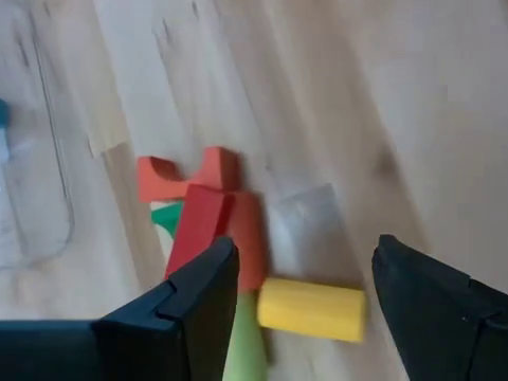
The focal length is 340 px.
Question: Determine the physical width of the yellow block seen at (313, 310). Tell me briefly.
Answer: Best guess: 2.8 centimeters.

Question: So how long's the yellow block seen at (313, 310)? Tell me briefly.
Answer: 6.0 centimeters end to end.

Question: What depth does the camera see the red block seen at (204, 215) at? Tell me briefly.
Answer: The red block seen at (204, 215) sits about 19.6 centimeters away.

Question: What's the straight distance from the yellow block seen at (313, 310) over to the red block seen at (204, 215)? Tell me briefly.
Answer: approx 8.2 centimeters

